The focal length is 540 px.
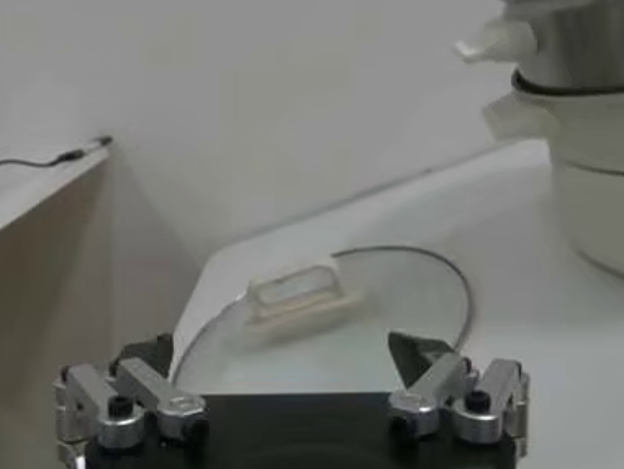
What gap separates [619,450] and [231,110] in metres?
0.587

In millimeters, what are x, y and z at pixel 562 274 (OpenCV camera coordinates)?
(195, 31, 445)

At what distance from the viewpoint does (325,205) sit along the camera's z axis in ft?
2.570

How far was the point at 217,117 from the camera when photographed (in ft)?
2.426

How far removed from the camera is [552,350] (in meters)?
0.376

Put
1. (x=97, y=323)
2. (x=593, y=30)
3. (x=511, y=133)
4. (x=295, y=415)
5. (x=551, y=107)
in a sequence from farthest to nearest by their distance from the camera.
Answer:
(x=97, y=323) > (x=511, y=133) > (x=551, y=107) > (x=593, y=30) > (x=295, y=415)

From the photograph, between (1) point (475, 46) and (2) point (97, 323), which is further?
(2) point (97, 323)

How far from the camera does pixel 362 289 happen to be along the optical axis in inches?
19.29

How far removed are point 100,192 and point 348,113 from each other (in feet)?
1.264

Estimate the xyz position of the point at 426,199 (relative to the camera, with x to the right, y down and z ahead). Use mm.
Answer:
(139, -44, 682)

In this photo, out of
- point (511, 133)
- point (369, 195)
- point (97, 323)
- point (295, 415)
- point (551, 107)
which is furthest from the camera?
point (97, 323)

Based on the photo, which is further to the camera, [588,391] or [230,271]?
[230,271]

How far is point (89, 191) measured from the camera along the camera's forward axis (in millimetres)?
785

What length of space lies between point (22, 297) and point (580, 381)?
0.830m

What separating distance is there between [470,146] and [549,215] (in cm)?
23.5

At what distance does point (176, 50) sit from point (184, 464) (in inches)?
26.01

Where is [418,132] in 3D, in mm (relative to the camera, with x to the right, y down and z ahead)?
(141, -138, 741)

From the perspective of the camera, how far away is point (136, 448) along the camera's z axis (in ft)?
0.487

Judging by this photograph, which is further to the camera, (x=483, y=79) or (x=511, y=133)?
(x=483, y=79)

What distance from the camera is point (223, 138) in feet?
2.463

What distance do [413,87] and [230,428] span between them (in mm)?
633

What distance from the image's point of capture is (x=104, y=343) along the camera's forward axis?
2.920 ft

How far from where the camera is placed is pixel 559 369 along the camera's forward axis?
359 mm
